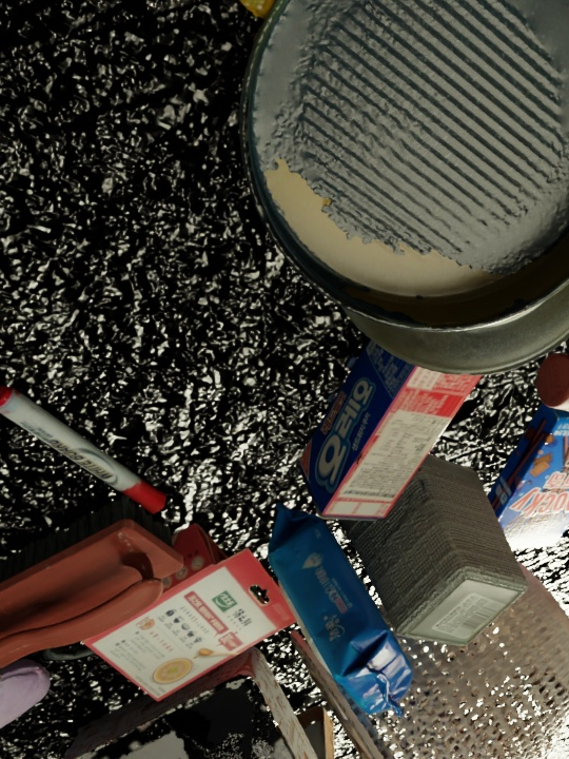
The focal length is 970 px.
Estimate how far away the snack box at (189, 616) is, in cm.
70.5
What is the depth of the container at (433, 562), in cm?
72.6
